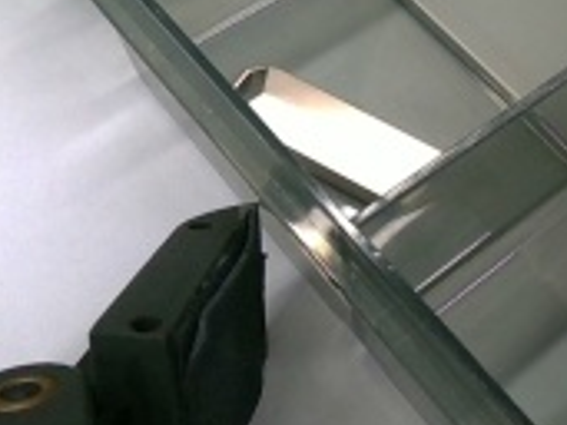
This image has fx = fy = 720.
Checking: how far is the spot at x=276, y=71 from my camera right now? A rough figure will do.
Approximately 12cm.

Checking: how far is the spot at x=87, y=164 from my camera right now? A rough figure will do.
Approximately 13cm.

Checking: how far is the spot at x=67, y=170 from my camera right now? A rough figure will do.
Approximately 13cm.

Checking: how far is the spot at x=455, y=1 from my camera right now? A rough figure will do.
Approximately 12cm.

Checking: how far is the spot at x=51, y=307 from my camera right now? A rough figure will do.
Approximately 12cm.

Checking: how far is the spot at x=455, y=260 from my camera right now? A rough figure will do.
Approximately 11cm.

